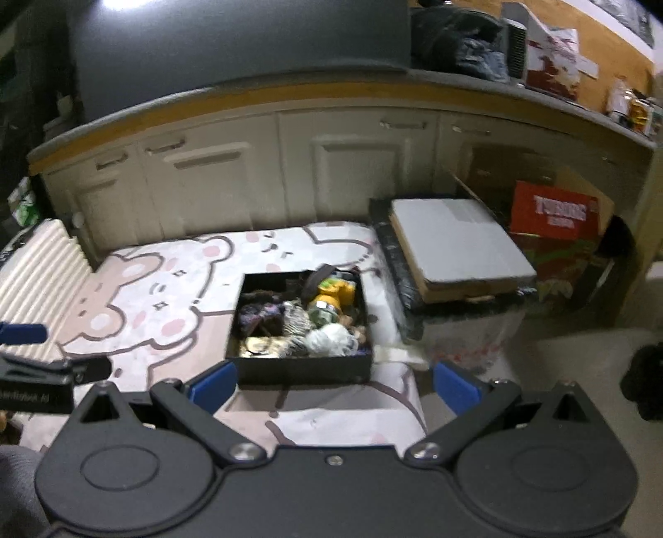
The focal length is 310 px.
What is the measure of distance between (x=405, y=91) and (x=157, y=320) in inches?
26.13

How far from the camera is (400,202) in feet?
1.907

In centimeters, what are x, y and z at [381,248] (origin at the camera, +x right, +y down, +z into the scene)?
(8.0, -7.4, 57.3)

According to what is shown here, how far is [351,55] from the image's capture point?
1.513 feet

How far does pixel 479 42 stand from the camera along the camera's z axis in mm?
560

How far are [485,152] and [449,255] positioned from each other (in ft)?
1.260

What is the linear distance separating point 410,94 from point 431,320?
45.2 centimetres

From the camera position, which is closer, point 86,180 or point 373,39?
point 373,39

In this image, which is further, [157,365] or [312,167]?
[312,167]

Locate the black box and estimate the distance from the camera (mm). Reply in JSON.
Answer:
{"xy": [305, 368], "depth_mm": 389}

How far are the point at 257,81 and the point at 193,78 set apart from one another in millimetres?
135

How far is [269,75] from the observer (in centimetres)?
47.7

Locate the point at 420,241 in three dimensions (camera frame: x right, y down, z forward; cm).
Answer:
(13.2, -7.5, 47.8)

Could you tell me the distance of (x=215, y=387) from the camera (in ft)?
0.334

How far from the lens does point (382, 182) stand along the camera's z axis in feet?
2.256

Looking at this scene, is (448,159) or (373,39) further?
(448,159)

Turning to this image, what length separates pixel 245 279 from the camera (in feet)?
1.636

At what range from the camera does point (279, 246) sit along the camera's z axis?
2.215ft
